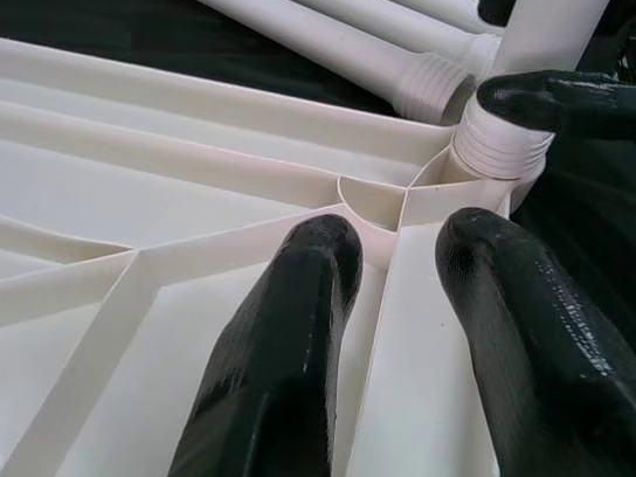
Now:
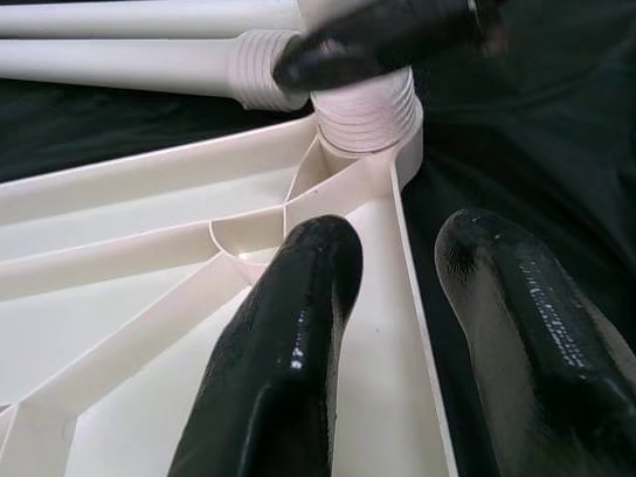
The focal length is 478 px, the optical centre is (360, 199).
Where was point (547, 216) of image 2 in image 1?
[605, 293]
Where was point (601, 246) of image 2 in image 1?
out of view
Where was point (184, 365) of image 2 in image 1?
hidden
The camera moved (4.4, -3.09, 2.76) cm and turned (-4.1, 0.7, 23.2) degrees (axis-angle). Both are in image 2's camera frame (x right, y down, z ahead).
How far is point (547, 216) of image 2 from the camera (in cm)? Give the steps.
Match in image 1: (605, 293)
Lens distortion: small
Without the rotation = (605, 293) rotated by (4.1, -0.7, -23.2) degrees = (607, 157)
Parallax in x = 607 - 547 = 60 px
Pixels from centre = 607 - 360 = 247 px
Depth = (focal length * move right - pixels from centre * move ahead) / parallax = (478 * 4.4 - 247 * 2.76) / 60 = (2103.2 - 681.72) / 60 = 1421.48 / 60 = 23.7 cm
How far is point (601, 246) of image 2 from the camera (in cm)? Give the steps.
Match in image 1: out of view, so can't triangulate
Estimated depth ~ 21.8 cm
